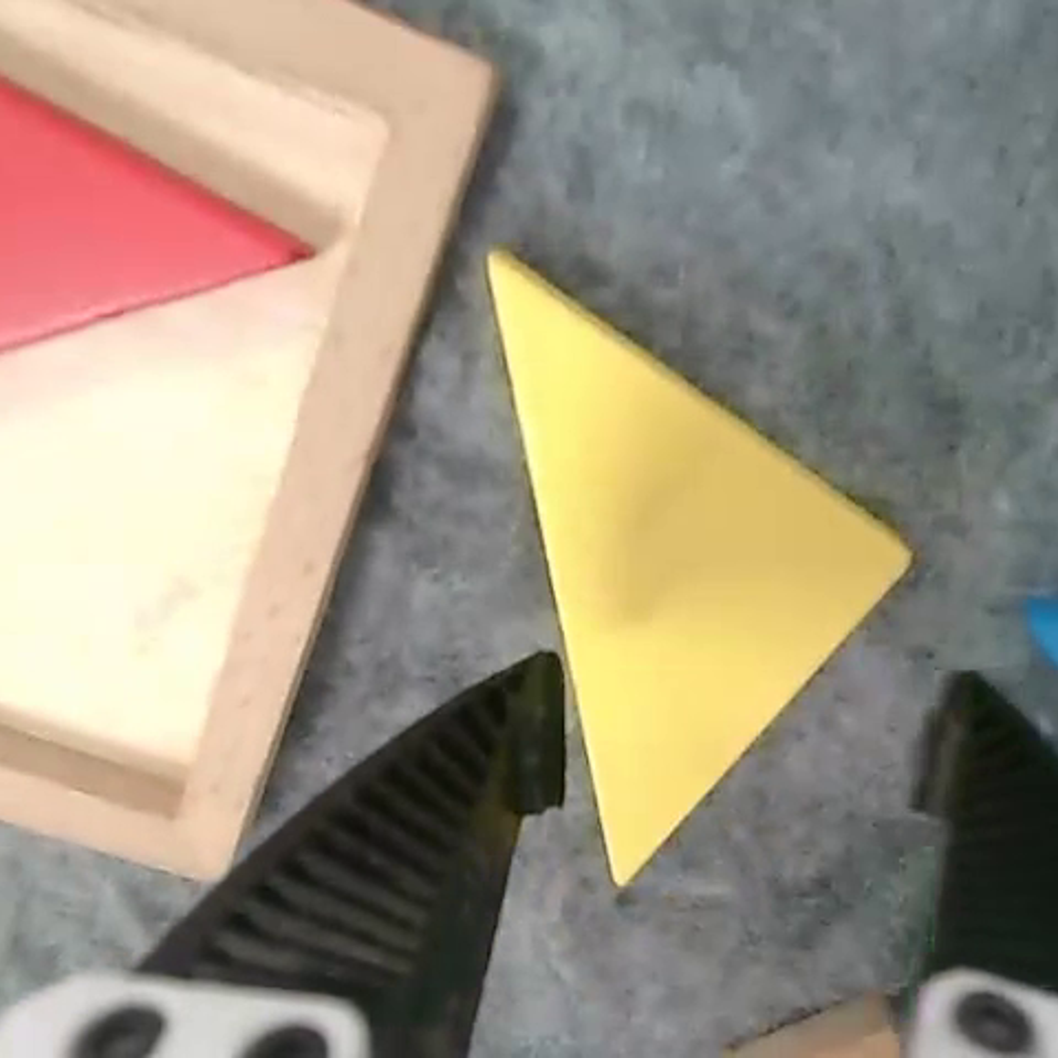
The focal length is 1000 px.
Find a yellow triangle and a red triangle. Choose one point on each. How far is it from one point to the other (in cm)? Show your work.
Yellow triangle: at (713, 571), depth ≈ 14.1 cm
Red triangle: at (51, 230), depth ≈ 12.1 cm
Difference in the image plane ≈ 9.2 cm
Depth difference = 14.1 − 12.1 = 2.0 cm
Distance = √(difference in the image plane² + depth difference²) = √(9.2² + 2.0²) = 9.4 cm
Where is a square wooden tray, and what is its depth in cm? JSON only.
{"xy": [139, 479], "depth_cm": 14.0}
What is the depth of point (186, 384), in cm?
13.6
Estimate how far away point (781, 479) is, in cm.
13.5
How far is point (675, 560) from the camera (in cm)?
14.0
